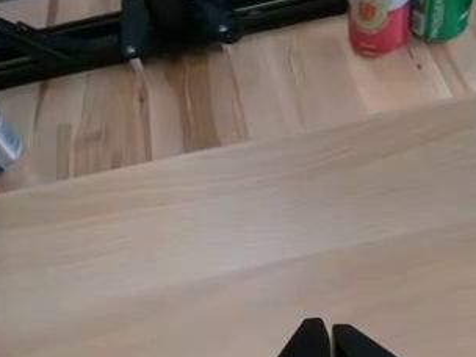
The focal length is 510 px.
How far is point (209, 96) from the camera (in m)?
0.556
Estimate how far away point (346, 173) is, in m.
0.291
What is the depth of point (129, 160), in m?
0.521
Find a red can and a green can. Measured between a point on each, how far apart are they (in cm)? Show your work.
Red can: at (367, 11), depth ~ 51.4 cm
Green can: at (436, 3), depth ~ 51.3 cm
Offset across the image ~ 7.1 cm
Depth offset = 51.4 - 51.3 = 0.1 cm
Distance = sqrt(offset across the image**2 + depth offset**2) = sqrt(7.1**2 + 0.1**2) = 7.1 cm
